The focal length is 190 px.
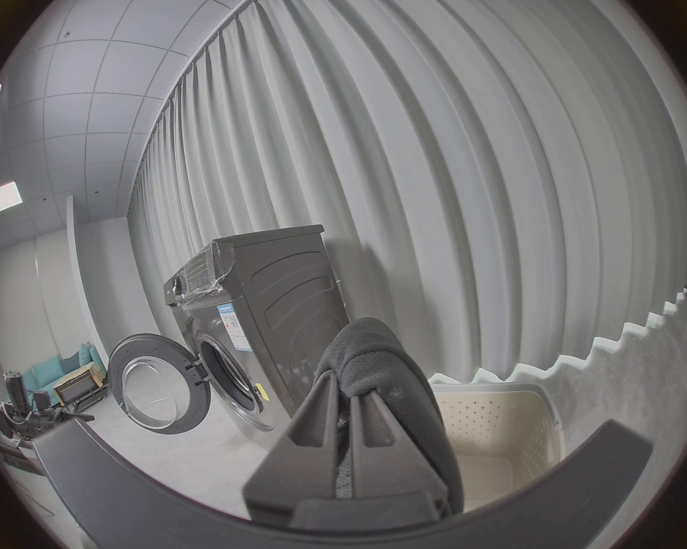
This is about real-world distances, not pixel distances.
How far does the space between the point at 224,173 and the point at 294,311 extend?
3.589 ft

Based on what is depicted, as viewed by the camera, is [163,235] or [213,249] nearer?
[213,249]

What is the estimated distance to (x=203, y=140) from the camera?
103.0 centimetres

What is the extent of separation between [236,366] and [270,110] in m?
1.18

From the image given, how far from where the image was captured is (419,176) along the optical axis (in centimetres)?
61.7

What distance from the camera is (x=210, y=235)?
120.6 centimetres

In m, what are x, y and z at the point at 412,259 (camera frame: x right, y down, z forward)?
(0.280, -0.061, 0.763)

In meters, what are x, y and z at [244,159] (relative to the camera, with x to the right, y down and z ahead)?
(-0.561, -0.649, 0.911)

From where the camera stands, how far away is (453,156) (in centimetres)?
54.6

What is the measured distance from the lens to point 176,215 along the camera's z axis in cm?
132.1

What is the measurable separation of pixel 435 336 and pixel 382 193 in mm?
660

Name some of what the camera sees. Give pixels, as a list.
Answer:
- cloth (388, 371)

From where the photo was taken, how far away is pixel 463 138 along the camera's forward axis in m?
0.50

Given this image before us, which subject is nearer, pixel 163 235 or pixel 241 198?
pixel 241 198

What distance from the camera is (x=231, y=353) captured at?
0.43 m

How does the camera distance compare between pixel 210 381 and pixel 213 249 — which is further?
pixel 210 381

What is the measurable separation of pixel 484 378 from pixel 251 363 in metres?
0.94

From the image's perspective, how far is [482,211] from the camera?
1.823 ft
